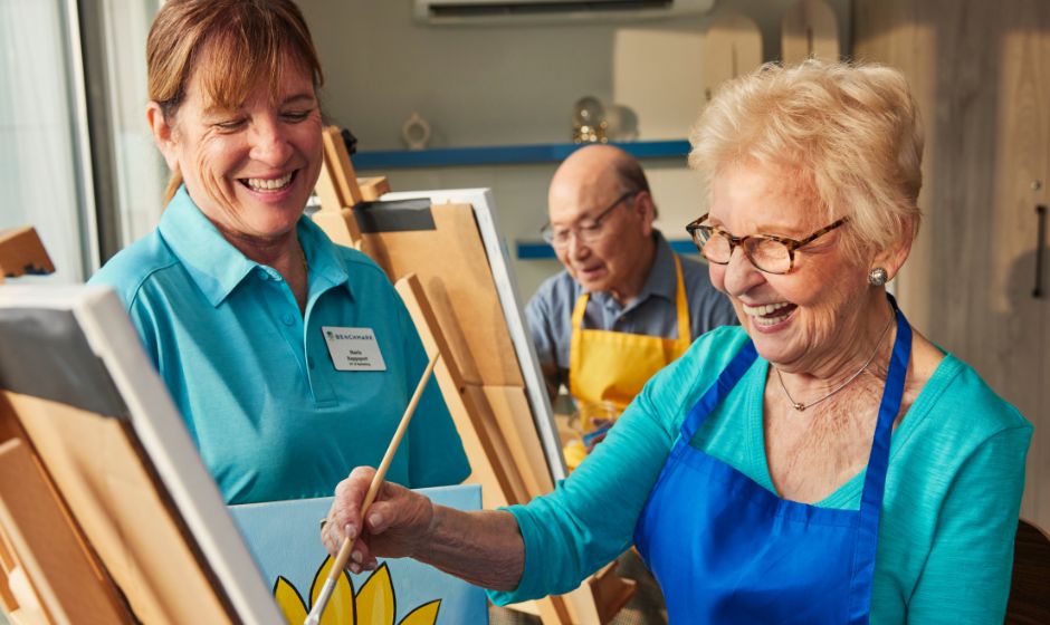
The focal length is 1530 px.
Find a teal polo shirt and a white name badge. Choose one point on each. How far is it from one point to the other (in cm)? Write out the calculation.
Teal polo shirt: pixel (282, 361), depth ≈ 177.0 cm
White name badge: pixel (353, 348), depth ≈ 183.9 cm
Difference across the image ≈ 7.6 cm
Depth difference = 183.9 − 177.0 = 6.9 cm
Total distance = √(difference across the image² + depth difference²) = √(7.6² + 6.9²) = 10.3 cm
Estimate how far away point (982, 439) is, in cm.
161.7
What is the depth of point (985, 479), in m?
1.609
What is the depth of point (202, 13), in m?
1.734
